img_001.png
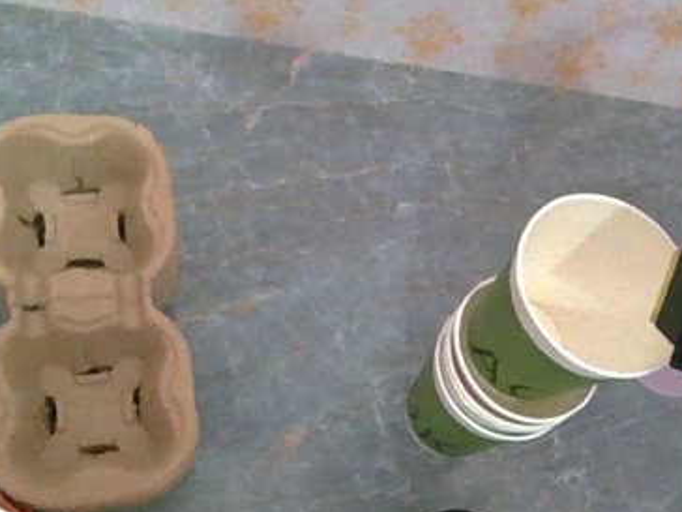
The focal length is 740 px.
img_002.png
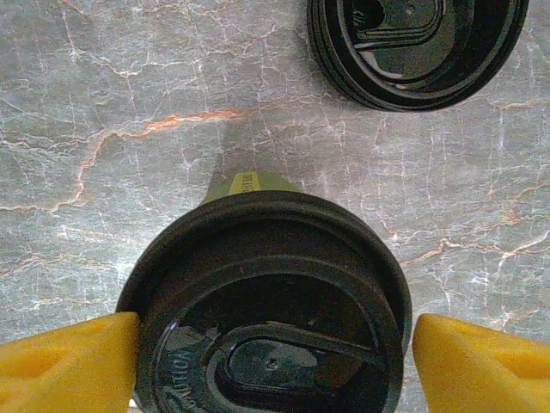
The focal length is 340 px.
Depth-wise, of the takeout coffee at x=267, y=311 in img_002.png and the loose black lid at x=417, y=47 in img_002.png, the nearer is the takeout coffee.
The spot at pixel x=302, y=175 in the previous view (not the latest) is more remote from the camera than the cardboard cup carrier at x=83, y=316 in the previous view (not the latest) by 193 mm.
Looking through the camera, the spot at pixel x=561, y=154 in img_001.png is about 667 mm away.
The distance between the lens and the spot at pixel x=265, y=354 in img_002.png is 88 mm.
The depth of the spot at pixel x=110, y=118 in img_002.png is 181 mm.
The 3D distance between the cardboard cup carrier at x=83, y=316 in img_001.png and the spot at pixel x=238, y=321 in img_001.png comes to 141 mm.
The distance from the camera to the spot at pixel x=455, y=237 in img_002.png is 220 mm.
